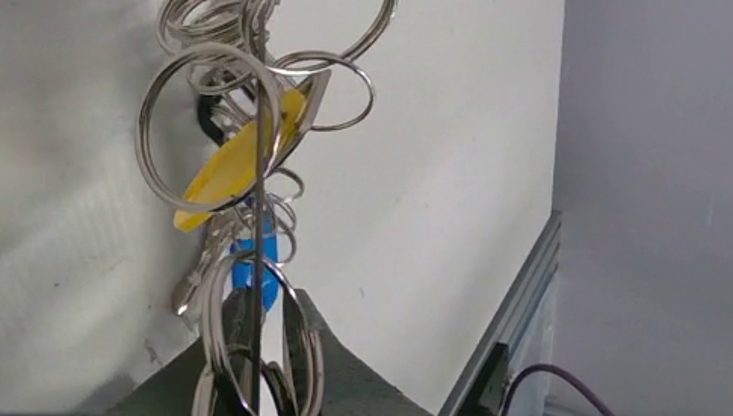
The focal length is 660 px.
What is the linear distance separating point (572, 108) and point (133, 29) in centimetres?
58.0

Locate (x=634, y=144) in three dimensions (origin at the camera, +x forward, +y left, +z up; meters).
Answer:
(0.682, -0.259, 0.062)

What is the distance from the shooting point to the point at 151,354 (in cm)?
20.0

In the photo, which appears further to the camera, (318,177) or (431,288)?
(431,288)

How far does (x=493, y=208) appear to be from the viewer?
52.9cm

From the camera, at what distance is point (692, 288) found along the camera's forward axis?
0.732 meters

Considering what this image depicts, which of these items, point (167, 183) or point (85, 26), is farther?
point (167, 183)

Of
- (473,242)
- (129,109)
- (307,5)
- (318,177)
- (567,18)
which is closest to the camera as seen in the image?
(129,109)

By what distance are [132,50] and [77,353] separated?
0.278 ft

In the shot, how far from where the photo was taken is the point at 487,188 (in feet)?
1.664

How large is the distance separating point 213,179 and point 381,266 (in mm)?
206

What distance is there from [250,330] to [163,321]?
101 mm

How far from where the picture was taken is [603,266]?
76.3cm

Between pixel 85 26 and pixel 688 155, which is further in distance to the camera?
pixel 688 155

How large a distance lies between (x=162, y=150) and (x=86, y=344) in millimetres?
59

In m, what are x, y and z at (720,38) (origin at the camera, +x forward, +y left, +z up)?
(0.603, -0.299, 0.144)

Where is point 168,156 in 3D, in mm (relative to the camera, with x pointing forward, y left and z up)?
(190, 59, 15)

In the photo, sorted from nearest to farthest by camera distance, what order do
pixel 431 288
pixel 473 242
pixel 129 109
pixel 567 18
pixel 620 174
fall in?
1. pixel 129 109
2. pixel 431 288
3. pixel 473 242
4. pixel 567 18
5. pixel 620 174

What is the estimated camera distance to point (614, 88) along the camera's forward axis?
2.164 feet

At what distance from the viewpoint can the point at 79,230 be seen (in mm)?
167

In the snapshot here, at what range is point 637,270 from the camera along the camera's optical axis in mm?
748

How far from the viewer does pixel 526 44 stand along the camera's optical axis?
538mm

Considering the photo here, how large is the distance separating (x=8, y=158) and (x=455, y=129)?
0.310 m
